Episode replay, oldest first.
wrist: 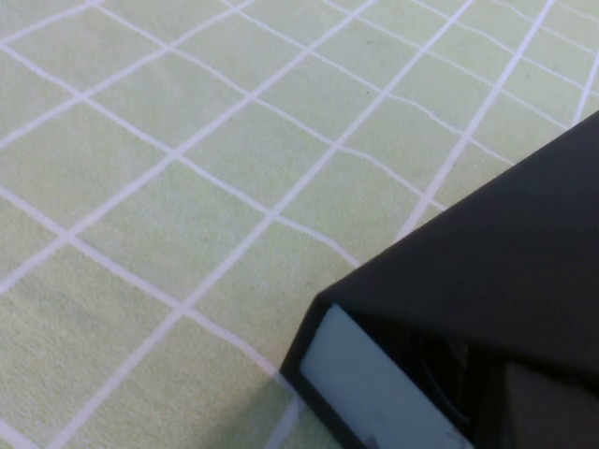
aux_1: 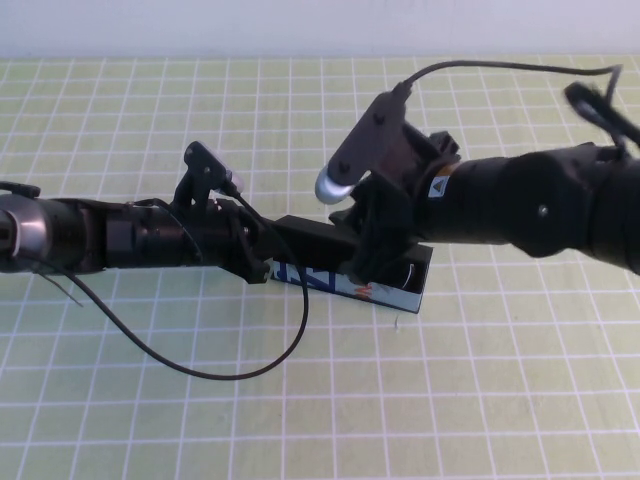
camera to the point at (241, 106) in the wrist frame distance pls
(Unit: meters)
0.216 m.
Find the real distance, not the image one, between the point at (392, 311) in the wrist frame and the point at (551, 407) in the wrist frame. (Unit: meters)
0.030 m.
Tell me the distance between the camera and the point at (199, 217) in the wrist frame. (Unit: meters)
0.176 m.
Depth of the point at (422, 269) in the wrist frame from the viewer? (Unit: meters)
0.108 m.
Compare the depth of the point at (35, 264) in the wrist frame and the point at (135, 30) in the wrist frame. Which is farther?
The point at (135, 30) in the wrist frame.
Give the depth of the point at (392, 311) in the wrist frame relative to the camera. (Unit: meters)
0.101 m.
